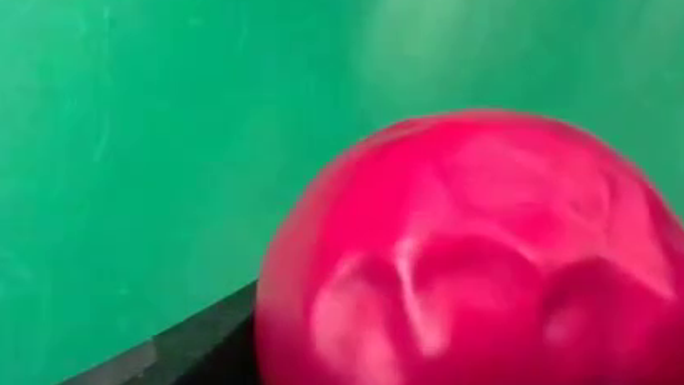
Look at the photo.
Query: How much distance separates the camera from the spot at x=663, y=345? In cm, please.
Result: Roughly 6 cm from the viewpoint.
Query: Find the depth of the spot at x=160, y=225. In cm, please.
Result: That's 14 cm.
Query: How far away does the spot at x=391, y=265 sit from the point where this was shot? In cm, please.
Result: I'd estimate 6 cm.
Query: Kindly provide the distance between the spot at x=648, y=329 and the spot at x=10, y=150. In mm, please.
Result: Just about 144 mm.
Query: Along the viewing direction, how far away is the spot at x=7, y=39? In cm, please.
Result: Approximately 16 cm.
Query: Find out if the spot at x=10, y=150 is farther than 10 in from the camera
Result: no
